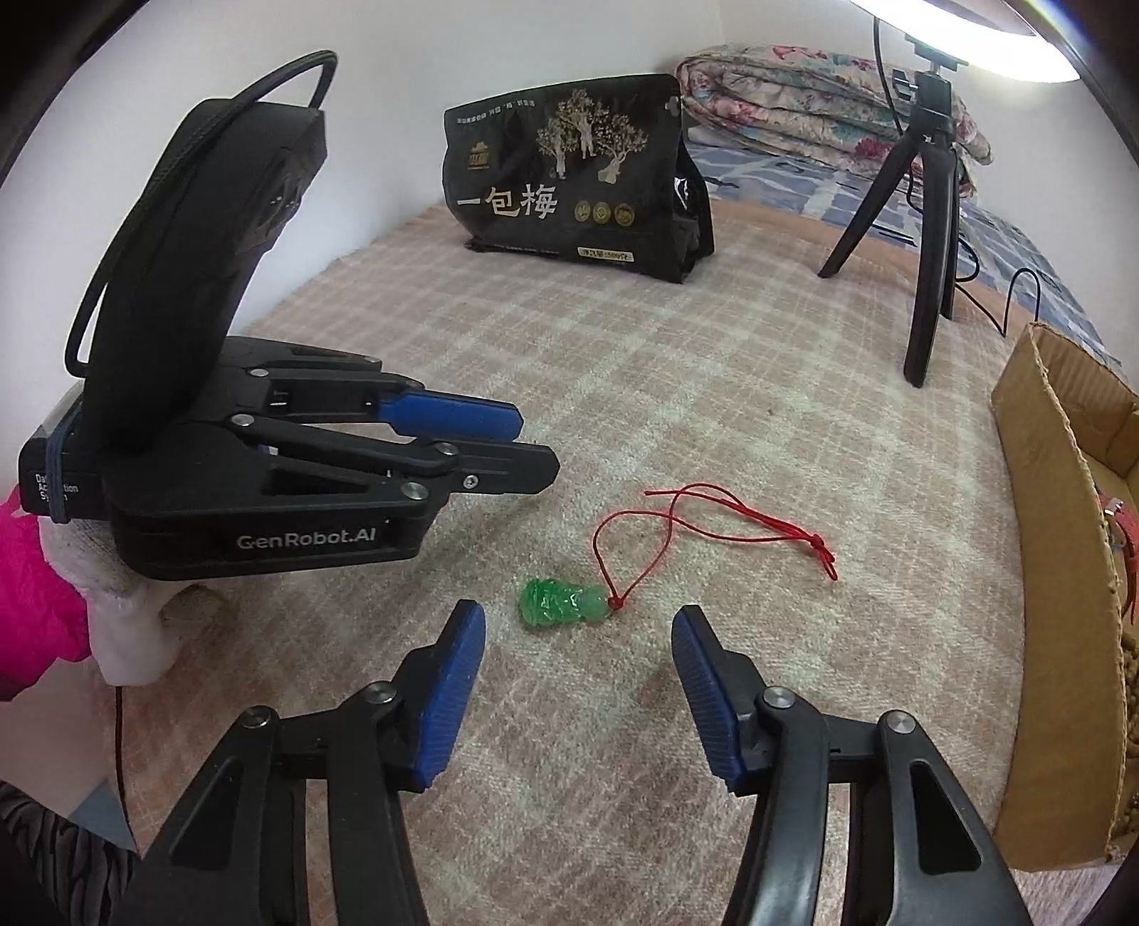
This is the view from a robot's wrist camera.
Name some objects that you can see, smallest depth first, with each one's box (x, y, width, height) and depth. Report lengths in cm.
green jade pendant: [519, 579, 91, 49]; 14.3 cm
black snack bag: [443, 74, 271, 209]; 24.5 cm

